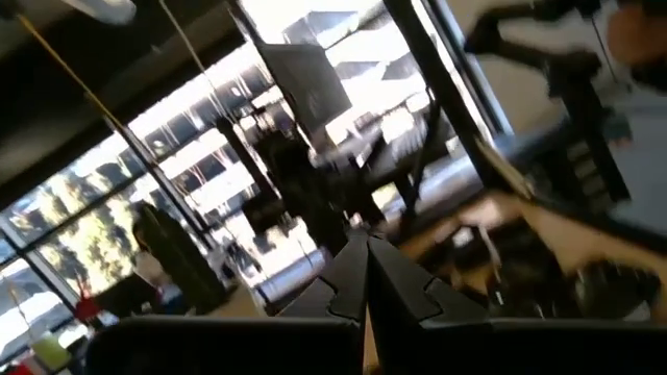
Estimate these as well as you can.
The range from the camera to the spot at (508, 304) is 0.40 m.
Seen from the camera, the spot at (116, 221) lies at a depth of 3.23 m.
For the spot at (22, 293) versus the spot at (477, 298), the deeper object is the spot at (22, 293).
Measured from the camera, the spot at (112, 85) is 2.77 m away.
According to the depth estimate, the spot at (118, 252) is 3.29 m from the camera.
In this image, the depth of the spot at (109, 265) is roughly 3.31 m.
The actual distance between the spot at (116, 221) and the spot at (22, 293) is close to 1.20 m.
